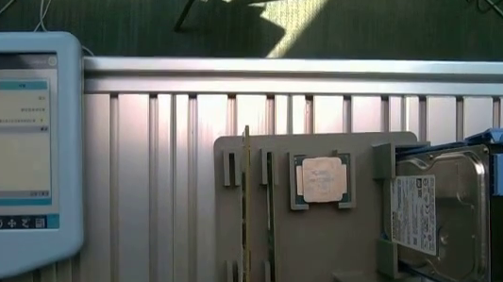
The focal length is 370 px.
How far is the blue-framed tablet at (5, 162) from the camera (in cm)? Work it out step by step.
Actual size ≈ 22.3 cm
Edges: (5, 33), (5, 276)
Apparent size = 276 − 33 = 243 px
Depth = focal length × actual size ÷ apparent size = 370 × 22.3 ÷ 243 = 34.0 cm
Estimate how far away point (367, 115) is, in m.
0.383
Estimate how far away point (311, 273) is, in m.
0.374
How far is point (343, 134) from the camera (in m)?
0.376
